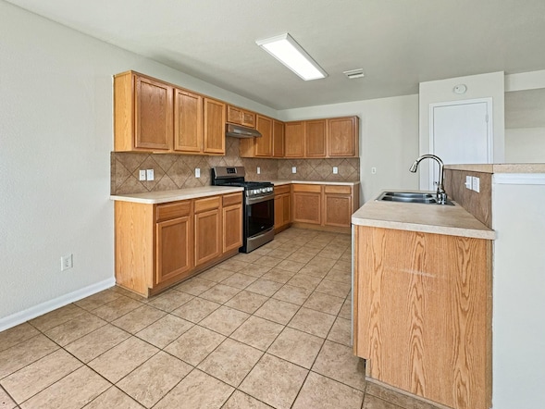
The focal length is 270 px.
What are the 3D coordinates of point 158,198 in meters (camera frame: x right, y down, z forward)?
(-1.03, -0.05, 2.48)

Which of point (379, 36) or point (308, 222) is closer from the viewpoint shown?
point (379, 36)

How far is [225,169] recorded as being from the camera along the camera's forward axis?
422 centimetres

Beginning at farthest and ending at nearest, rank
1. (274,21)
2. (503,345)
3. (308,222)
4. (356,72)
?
(308,222) → (356,72) → (274,21) → (503,345)

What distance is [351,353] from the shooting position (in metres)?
1.73

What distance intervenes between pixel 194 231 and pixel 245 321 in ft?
3.89

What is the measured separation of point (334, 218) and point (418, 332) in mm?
3538

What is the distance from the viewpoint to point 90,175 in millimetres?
2543

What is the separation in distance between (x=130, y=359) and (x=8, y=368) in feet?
2.23

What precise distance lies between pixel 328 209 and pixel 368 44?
2720 mm

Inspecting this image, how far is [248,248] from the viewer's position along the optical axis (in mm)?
3761

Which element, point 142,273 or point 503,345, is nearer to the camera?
point 503,345

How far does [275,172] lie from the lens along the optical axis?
5.92 meters

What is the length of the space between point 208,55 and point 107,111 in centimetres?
120

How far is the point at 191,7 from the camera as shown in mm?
2125

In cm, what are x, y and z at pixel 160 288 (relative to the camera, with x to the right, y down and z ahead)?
(-106, 79, 258)

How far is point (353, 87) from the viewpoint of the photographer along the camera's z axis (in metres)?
4.19

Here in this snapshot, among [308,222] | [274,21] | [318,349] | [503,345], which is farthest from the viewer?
[308,222]

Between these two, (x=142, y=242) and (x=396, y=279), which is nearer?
(x=396, y=279)

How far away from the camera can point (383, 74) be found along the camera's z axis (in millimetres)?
3617

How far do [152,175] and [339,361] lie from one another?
8.57 feet

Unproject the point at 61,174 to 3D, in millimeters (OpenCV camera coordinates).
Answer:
(-1791, -254, 2344)

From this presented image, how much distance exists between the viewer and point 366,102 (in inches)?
195
